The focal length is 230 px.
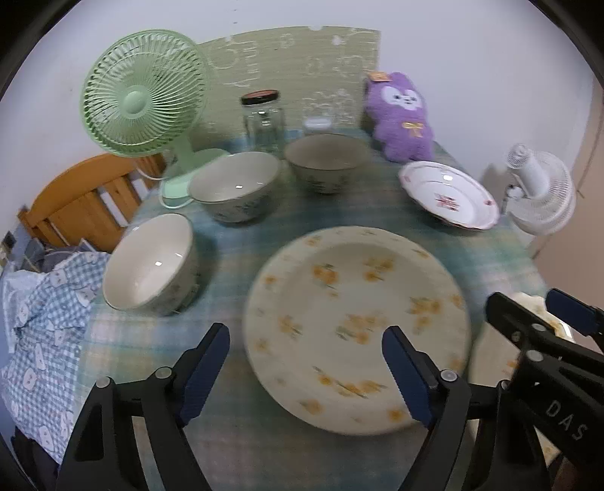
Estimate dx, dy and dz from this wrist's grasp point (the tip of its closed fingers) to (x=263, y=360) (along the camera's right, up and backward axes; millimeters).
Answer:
(-32, -42, -40)

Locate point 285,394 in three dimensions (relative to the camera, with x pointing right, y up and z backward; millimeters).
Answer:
(-14, -97, -152)

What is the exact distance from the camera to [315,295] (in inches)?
9.05

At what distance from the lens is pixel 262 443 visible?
0.503ft

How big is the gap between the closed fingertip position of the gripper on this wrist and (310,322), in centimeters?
8.6

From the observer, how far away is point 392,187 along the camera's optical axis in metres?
0.352

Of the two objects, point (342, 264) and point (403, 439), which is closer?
point (403, 439)

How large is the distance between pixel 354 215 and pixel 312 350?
196 mm

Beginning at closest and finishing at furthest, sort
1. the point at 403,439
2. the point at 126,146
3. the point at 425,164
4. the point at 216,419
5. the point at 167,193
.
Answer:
the point at 403,439, the point at 216,419, the point at 126,146, the point at 425,164, the point at 167,193

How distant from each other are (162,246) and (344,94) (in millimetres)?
484

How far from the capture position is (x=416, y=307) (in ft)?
0.686

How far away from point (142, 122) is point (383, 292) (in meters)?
0.385

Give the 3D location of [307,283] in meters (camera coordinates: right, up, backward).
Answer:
(0.003, -0.020, -0.231)

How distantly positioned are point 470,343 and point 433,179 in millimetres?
285

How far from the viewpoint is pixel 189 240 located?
0.199 meters

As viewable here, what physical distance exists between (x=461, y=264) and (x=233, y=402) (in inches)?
11.96

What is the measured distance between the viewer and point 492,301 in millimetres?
97

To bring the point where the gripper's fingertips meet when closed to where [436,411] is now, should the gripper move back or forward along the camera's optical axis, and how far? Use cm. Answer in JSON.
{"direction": "back", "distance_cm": 7.6}

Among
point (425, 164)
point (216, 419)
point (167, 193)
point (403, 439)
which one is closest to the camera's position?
point (403, 439)

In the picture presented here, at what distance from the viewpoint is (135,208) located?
1.872ft

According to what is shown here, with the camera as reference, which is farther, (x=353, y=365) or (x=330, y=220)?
(x=330, y=220)

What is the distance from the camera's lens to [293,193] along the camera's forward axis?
35.4 cm

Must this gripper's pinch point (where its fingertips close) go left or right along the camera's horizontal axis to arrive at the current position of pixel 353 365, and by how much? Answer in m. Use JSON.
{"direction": "right", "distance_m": 0.044}

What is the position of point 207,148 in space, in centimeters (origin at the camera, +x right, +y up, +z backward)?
(-22.4, 26.5, -45.9)

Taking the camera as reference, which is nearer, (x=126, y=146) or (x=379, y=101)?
(x=126, y=146)

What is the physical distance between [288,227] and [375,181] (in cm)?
17.6

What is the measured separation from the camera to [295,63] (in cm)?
35.7
